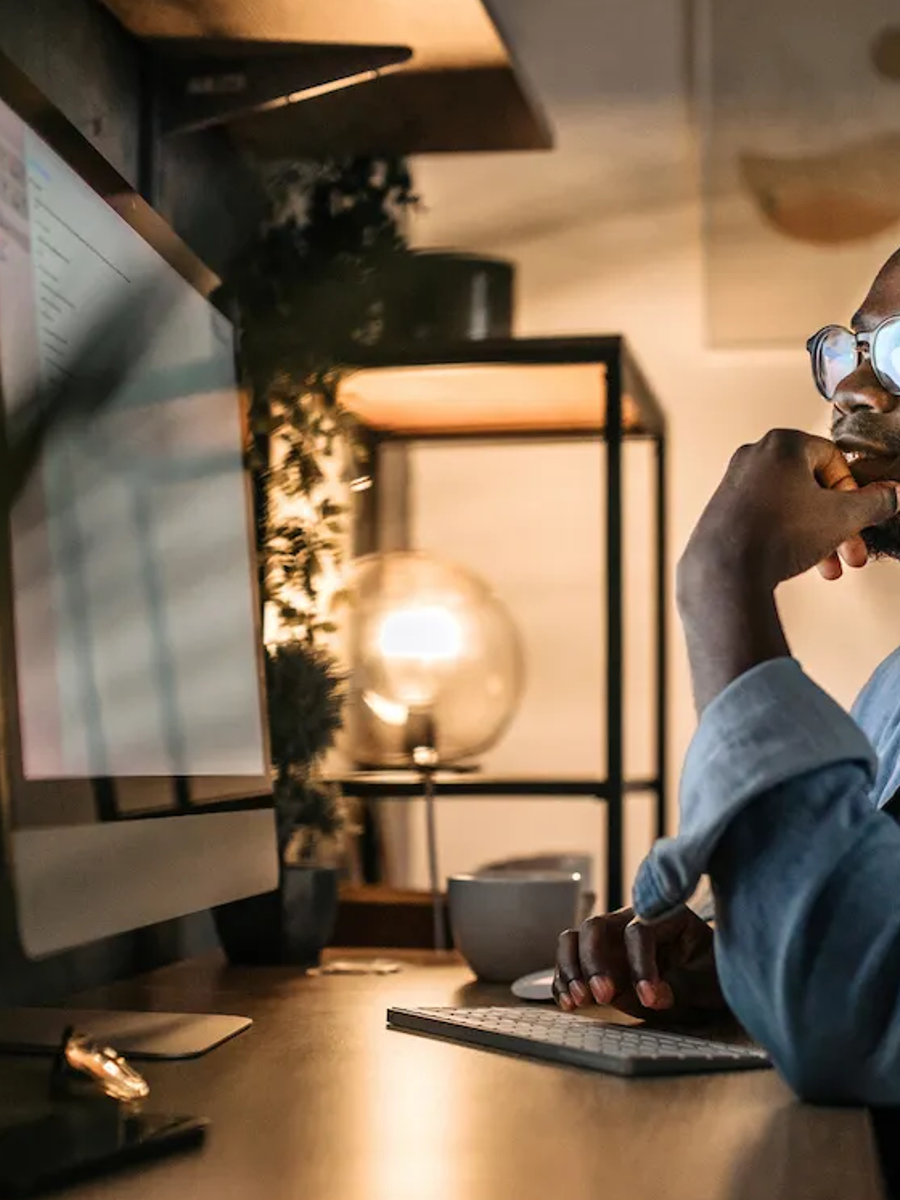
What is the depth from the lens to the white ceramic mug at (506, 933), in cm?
136.2
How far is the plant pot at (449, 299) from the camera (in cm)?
195.7
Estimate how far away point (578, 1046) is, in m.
0.990
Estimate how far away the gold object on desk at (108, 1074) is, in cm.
80.3
